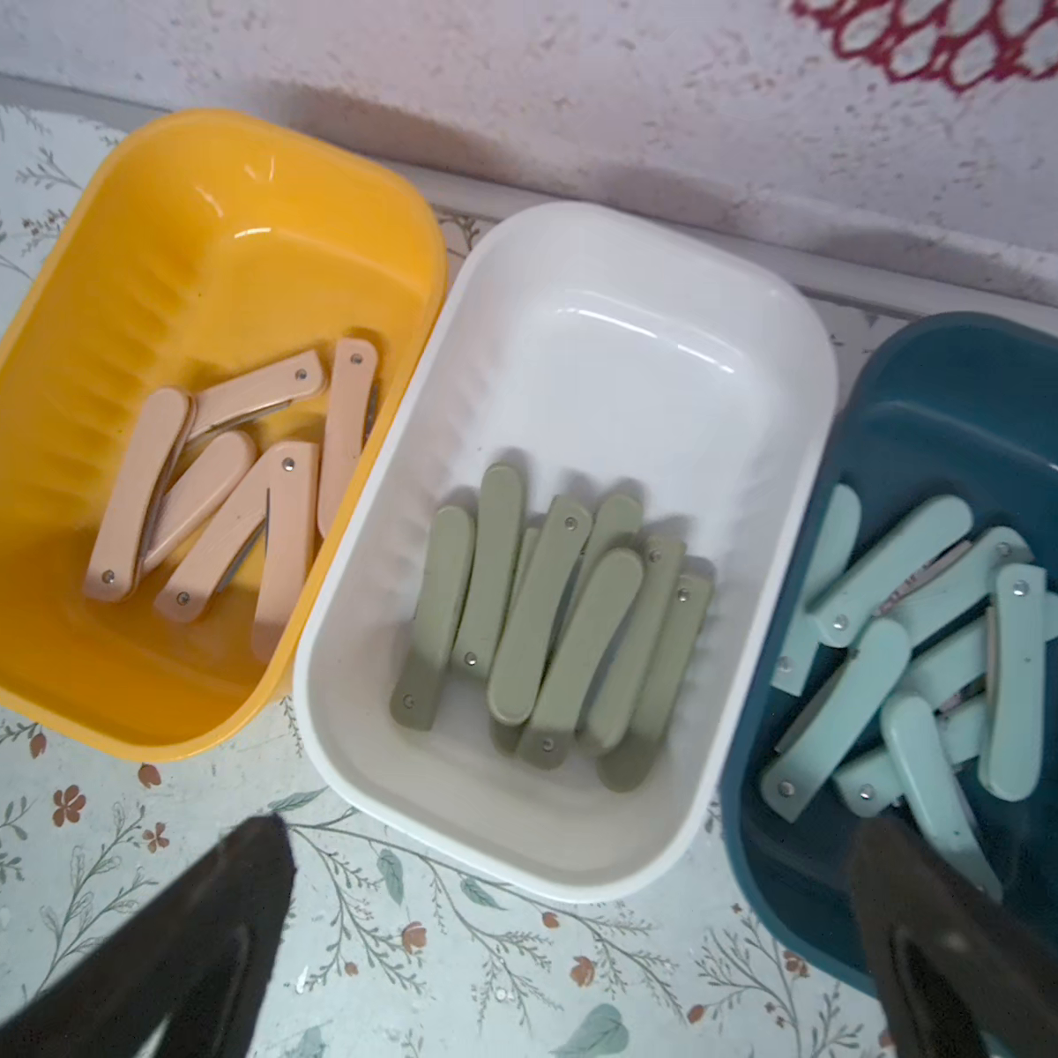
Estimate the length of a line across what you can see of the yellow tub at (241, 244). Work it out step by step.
Actual size ≈ 24.8 cm
Edge pixels: (44, 724), (292, 132)
Size in pixels = √((292 - 44)² + (724 - 132)²) = 642 px
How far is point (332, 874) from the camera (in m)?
0.28
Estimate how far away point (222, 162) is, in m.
0.28
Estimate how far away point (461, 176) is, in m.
0.35
